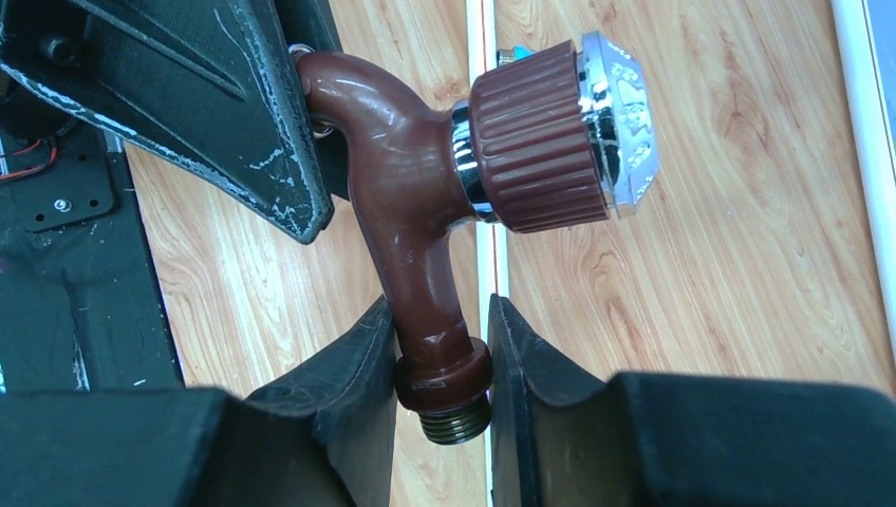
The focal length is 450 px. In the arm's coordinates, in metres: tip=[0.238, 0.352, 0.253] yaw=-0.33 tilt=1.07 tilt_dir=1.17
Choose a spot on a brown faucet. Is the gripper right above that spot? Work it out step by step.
Brown faucet: at (489, 161)
Spot straight below the gripper: (425, 305)
Offset right in the image ≈ 0.007 m
Offset up in the image ≈ 0.023 m
Image right, in the arm's axes = (cos(yaw), sin(yaw)) = (cos(-0.33), sin(-0.33)) = (0.946, -0.324)
Image up, in the arm's axes = (-sin(yaw), cos(yaw)) = (0.324, 0.946)
Move = offset right · image right + offset up · image up = 0.007 · (0.946, -0.324) + 0.023 · (0.324, 0.946) = (0.014, 0.019) m
New position = tip + move = (0.238, 0.352) + (0.014, 0.019) = (0.252, 0.371) m
Distance to move = √(0.014² + 0.019²) = 0.024 m
Lined up (within 0.02 m)? 0.024 ≥ 0.02, so no
